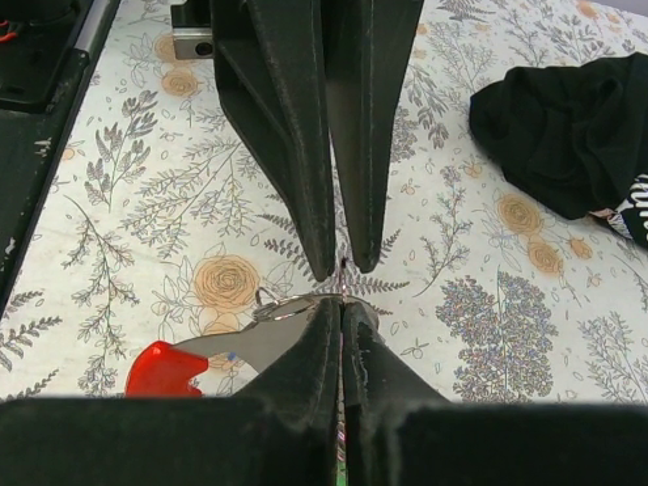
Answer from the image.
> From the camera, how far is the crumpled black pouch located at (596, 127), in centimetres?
Roughly 38.3 centimetres
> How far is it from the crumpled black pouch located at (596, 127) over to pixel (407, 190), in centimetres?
Roughly 15.3 centimetres
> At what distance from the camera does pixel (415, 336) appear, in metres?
Roughly 0.322 metres
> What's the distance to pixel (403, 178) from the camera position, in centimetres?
Roughly 39.4 centimetres
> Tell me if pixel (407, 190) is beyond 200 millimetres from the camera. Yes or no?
Yes
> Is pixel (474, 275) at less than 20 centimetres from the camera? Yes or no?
No
